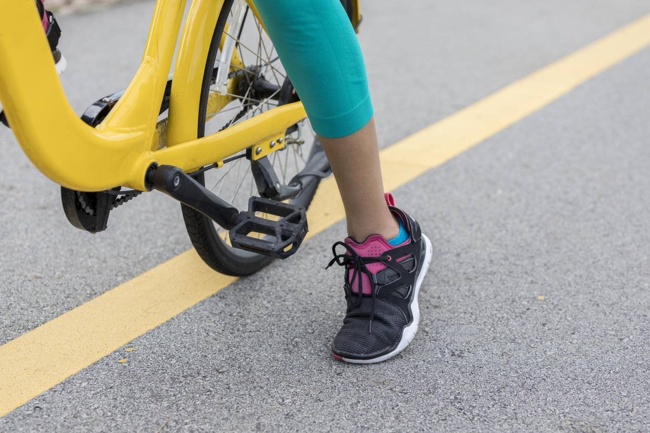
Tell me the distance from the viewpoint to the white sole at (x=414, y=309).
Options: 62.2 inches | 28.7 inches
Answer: 62.2 inches
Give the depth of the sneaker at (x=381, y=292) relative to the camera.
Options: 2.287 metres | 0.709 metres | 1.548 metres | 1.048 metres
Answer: 1.548 metres
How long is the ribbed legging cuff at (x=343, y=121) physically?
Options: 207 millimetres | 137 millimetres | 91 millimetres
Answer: 91 millimetres
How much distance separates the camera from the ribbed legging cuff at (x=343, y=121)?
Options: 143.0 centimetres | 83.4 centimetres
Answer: 143.0 centimetres
